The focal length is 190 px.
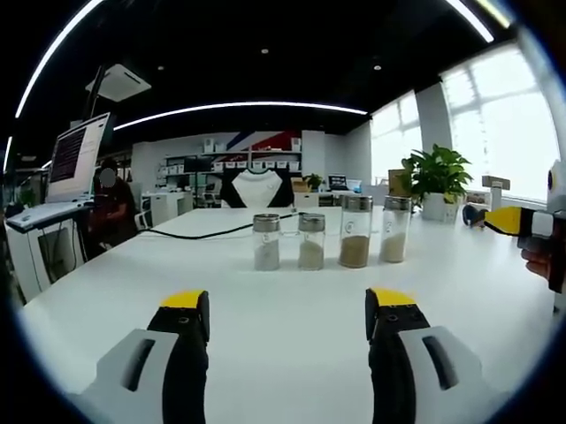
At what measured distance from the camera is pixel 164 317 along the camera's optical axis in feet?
0.214

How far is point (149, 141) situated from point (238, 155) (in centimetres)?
300.4

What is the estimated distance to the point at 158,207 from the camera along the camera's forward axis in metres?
2.676

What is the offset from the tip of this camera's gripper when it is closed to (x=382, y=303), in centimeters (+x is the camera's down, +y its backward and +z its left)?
(-0.1, 4.3, -5.2)

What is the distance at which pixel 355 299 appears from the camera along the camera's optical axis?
208 millimetres

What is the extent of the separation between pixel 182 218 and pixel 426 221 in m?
1.113

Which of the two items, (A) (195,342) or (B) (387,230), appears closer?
(A) (195,342)

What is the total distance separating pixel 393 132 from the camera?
307.9cm

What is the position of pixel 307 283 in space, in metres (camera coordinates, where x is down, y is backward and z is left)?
(0.107, -0.257, -0.027)

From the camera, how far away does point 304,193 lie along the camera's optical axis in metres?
2.928

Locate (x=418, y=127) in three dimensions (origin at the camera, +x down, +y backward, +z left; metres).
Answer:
(-1.407, -2.354, -2.201)

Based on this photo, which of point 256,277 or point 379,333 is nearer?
point 379,333

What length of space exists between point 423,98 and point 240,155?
184.45 inches

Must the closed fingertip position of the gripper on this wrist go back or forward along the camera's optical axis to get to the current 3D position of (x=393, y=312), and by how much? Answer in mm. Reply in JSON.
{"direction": "back", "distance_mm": 54}

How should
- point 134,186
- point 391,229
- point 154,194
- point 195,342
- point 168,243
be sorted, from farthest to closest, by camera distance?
point 154,194
point 134,186
point 168,243
point 391,229
point 195,342

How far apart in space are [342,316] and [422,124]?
10.851 feet

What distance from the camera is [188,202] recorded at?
12.091 ft

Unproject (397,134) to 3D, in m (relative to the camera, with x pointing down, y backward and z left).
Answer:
(-1.484, -2.970, -2.124)

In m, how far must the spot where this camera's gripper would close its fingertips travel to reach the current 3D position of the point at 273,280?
0.157

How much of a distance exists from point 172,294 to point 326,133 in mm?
5724

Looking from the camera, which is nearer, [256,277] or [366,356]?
[366,356]

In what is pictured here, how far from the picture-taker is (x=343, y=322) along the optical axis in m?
0.168

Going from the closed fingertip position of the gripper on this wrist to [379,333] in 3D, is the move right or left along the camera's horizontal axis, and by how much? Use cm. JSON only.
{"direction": "right", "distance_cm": 4.2}

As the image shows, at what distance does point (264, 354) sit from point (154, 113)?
504.5 cm

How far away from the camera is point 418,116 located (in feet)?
7.396

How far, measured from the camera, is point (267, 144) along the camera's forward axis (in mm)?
5103

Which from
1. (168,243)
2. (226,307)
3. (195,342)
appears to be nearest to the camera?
(195,342)
